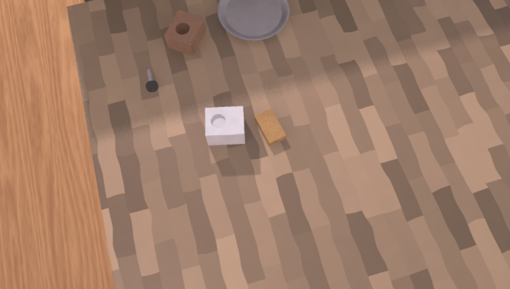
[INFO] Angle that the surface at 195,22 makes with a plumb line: 90°
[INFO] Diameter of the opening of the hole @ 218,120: 2.5 cm
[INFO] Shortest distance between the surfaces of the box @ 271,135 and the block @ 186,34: 16.9 cm
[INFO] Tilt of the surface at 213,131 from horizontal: 0°
